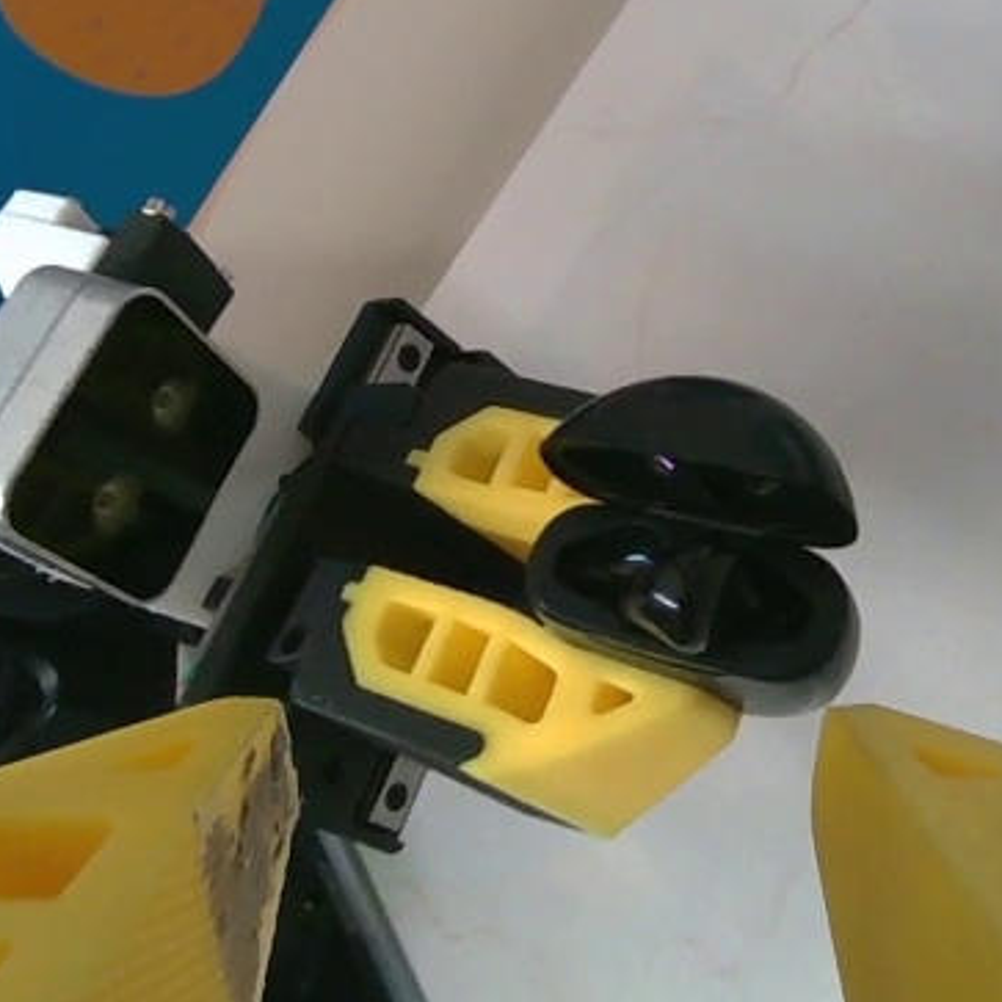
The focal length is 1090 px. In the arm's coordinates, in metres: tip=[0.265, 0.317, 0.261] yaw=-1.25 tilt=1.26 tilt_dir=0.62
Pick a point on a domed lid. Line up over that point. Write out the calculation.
Domed lid: pixel (694, 448)
Where the gripper would land: right of the picture
Gap right in the picture ≈ -0.005 m
Gap up in the picture ≈ 0.052 m
Picture right, in the arm's axes = (cos(yaw), sin(yaw)) = (cos(-1.25), sin(-1.25)) = (0.315, -0.949)
Picture up, in the arm's axes = (-sin(yaw), cos(yaw)) = (0.949, 0.315)
Move = gap right * picture right + gap up * picture up = -0.005 * (0.315, -0.949) + 0.052 * (0.949, 0.315) = (0.048, 0.021) m
New position = tip + move = (0.265, 0.317) + (0.048, 0.021) = (0.313, 0.338) m
Distance to move = sqrt(0.048^2 + 0.021^2) = 0.052 m
Lined up before moving (within 0.02 m)? 0.052 >= 0.02, so no
